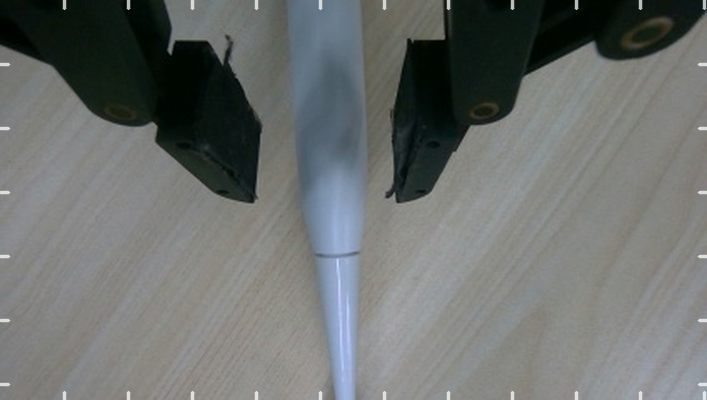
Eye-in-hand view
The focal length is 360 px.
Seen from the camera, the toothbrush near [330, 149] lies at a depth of 9.3 cm.
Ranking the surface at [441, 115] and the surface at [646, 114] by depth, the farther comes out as the surface at [646, 114].
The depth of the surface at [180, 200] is 13.7 cm.
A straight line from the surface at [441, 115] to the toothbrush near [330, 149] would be 3.3 cm long.
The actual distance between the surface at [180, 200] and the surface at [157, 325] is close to 4.9 cm.
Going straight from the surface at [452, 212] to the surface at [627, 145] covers 7.3 cm.
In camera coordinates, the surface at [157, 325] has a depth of 13.7 cm.
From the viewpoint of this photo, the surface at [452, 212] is 13.8 cm away.
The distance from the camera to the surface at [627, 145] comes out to 13.8 cm.
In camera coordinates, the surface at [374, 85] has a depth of 13.7 cm.
